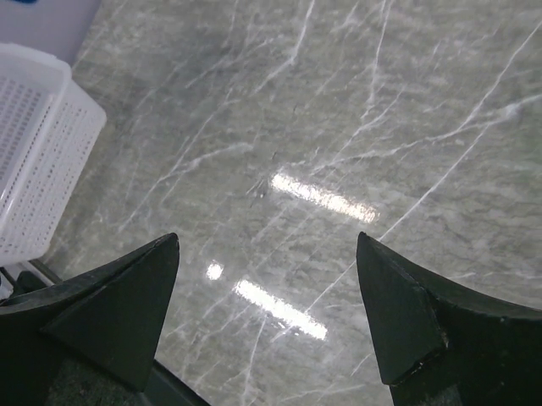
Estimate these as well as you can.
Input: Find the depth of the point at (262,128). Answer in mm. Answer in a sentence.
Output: The point at (262,128) has a depth from the camera of 446 mm.
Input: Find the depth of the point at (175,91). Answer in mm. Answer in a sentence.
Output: The point at (175,91) has a depth from the camera of 524 mm.
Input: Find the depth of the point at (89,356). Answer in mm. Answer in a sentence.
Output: The point at (89,356) has a depth from the camera of 80 mm.
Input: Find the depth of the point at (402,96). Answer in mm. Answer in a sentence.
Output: The point at (402,96) has a depth from the camera of 379 mm.
